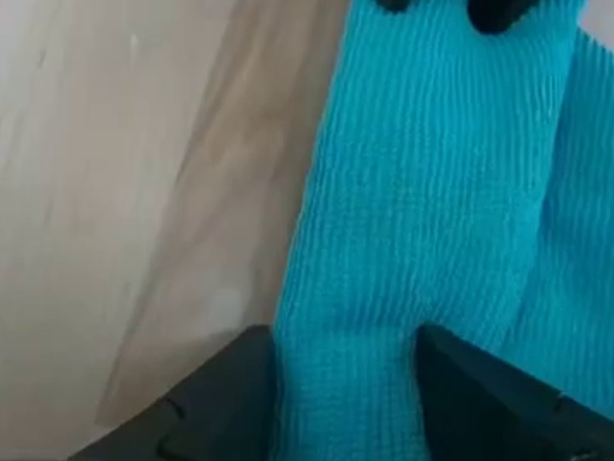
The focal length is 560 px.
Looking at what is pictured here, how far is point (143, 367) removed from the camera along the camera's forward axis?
3.63 inches

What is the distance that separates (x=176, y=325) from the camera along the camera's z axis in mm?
96

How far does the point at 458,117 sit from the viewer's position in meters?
0.114

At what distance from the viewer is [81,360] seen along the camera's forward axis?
0.291 feet

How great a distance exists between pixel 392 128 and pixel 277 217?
28 mm

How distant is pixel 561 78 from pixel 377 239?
0.057m

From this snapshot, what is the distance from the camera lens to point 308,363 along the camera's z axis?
3.82 inches

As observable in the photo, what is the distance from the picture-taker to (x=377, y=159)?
0.355 feet

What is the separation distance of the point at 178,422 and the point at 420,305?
0.054 m

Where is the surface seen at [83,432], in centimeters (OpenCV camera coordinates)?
(-3.6, 3.2, 8.7)

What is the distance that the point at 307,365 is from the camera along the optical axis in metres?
0.097

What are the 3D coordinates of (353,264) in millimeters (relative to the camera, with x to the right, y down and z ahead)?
(8, 6, 102)

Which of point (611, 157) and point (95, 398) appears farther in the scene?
point (611, 157)

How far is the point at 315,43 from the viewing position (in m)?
0.119

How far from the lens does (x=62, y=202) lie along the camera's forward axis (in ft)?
0.304

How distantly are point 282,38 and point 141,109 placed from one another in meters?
0.034

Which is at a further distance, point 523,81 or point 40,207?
point 523,81

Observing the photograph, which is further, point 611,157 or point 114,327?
point 611,157

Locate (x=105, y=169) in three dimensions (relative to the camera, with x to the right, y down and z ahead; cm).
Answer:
(-3.5, -1.1, 9.6)

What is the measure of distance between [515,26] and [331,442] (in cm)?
9.4
